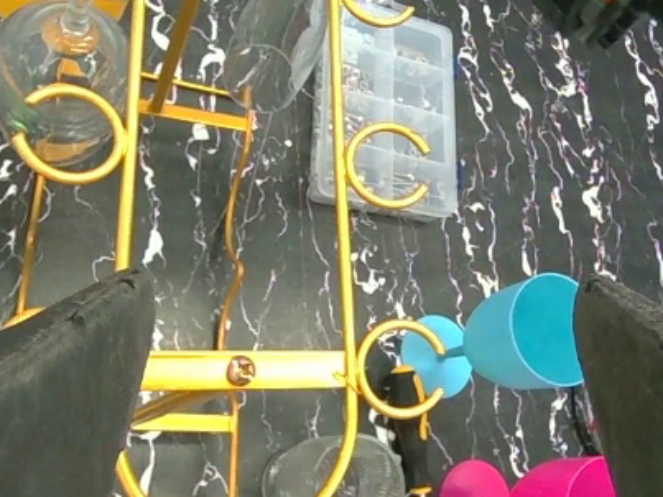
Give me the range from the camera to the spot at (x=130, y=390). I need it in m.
0.140 m

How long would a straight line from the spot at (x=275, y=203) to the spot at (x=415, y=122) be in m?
0.153 m

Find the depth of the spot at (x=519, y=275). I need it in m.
0.714 m

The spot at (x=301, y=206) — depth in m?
0.634 m

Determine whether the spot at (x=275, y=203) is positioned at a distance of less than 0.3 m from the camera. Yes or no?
no

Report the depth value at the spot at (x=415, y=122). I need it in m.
0.658 m

